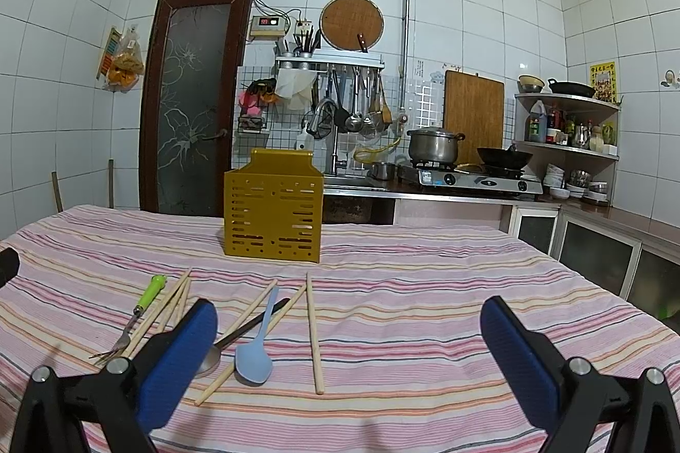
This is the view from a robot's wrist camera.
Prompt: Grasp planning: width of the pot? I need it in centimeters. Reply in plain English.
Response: The real-world width of the pot is close to 16.0 centimeters.

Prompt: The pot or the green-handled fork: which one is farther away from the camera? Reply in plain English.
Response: Given the pot and the green-handled fork, the farther one from the lens is the pot.

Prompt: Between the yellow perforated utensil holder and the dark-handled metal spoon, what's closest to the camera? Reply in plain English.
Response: Of the yellow perforated utensil holder and the dark-handled metal spoon, the lower depth value goes to the dark-handled metal spoon.

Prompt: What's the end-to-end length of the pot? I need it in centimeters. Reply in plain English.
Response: In the real world, the longest dimension of the pot is about 23.4 centimeters.

